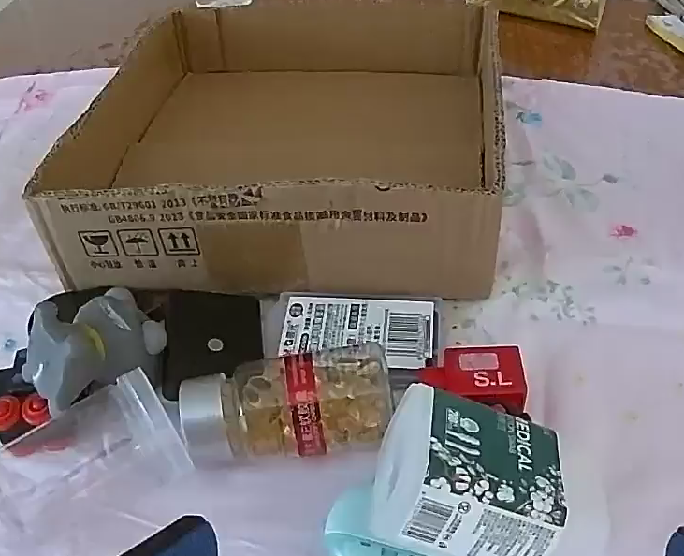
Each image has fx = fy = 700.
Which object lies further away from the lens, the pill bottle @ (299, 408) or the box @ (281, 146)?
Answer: The box
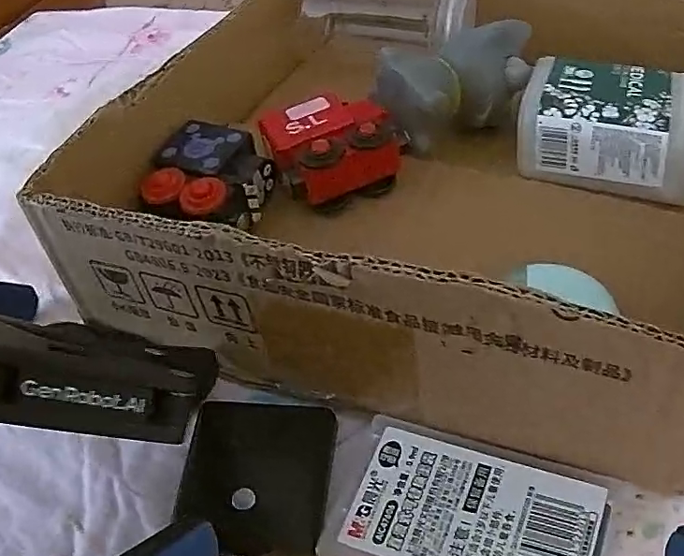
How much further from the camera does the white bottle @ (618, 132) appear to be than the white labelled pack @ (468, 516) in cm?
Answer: 5.8 cm
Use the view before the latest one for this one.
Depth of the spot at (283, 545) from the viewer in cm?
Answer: 28.7 cm
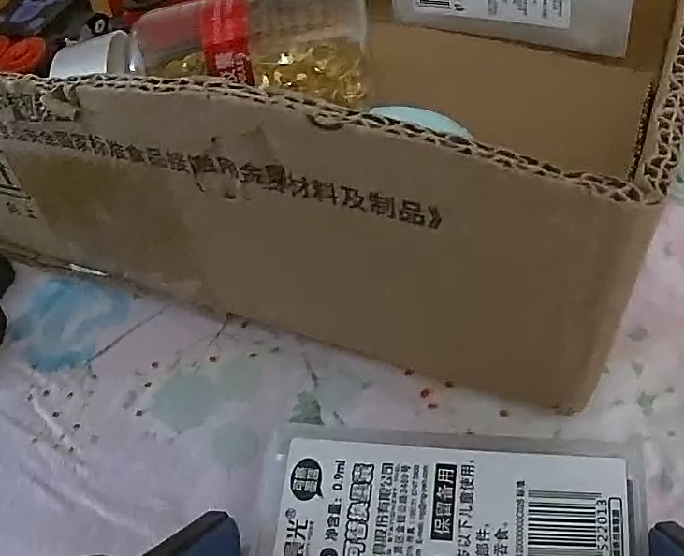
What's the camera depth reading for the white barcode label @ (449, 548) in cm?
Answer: 14.3 cm
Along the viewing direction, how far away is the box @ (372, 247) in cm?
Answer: 13.7 cm
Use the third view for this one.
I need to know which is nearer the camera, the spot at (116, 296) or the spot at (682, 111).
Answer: The spot at (682, 111)
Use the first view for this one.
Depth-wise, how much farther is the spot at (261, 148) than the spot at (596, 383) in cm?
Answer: 13.7 cm
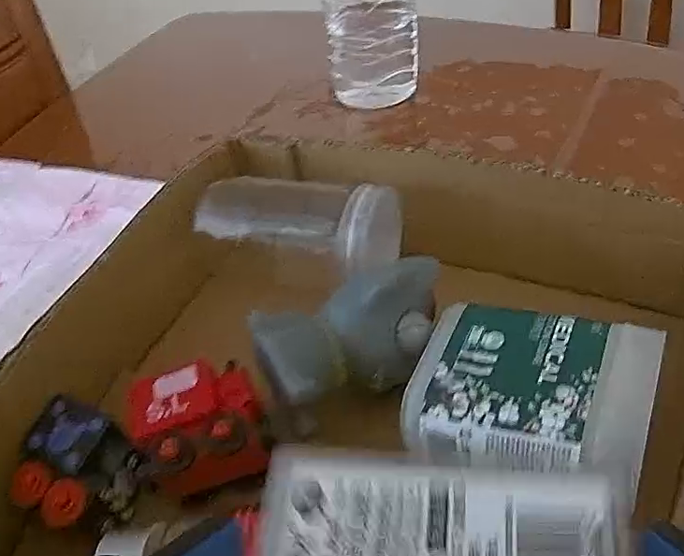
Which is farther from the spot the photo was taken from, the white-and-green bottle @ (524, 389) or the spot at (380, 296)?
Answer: The spot at (380, 296)
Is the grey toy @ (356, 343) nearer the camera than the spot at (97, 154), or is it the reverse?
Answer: The grey toy @ (356, 343)
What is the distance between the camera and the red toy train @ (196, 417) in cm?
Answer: 25.1 cm
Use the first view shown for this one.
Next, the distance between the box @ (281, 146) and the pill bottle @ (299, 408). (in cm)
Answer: 23.5 cm
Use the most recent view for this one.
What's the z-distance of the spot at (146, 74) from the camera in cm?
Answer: 63.7 cm
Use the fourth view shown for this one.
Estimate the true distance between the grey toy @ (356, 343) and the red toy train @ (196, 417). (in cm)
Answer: 6.5 cm
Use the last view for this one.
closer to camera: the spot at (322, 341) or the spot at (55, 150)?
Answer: The spot at (322, 341)
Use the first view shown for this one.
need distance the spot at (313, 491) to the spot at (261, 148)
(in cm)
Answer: 25.4 cm
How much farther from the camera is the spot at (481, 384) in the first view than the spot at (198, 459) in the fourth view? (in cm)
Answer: 6.8 cm
